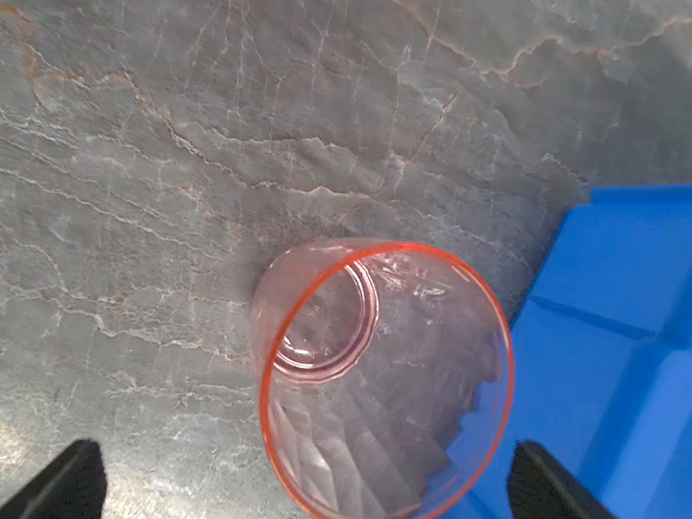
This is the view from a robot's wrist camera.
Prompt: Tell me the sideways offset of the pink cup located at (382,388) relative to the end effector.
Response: 0.044 meters right

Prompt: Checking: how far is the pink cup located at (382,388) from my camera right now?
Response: 0.236 meters

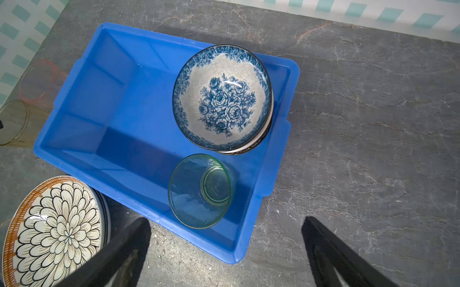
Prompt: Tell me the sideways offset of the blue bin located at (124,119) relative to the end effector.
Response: 0.218 meters left

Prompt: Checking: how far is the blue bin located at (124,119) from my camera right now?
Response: 0.353 meters

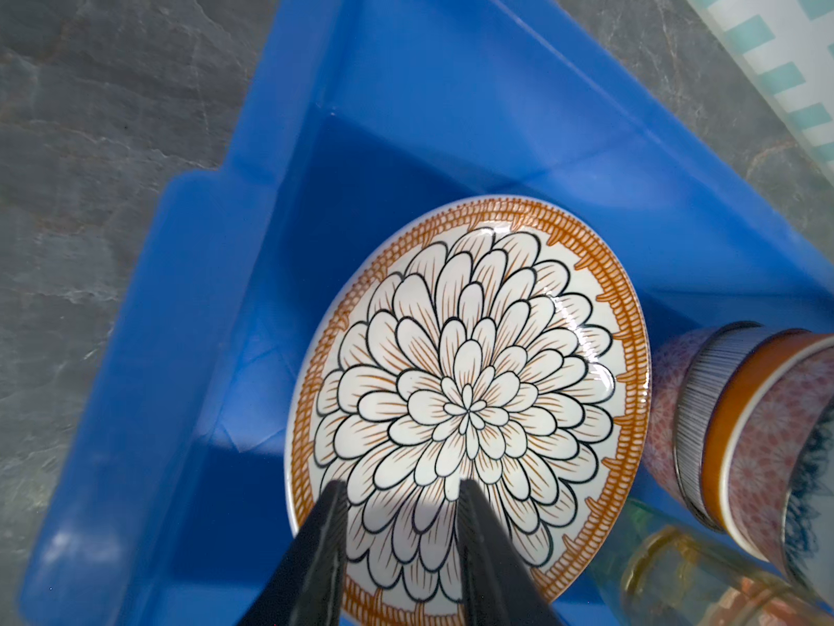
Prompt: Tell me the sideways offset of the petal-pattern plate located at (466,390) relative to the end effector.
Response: 0.040 meters right

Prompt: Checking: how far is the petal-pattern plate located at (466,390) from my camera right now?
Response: 0.195 meters

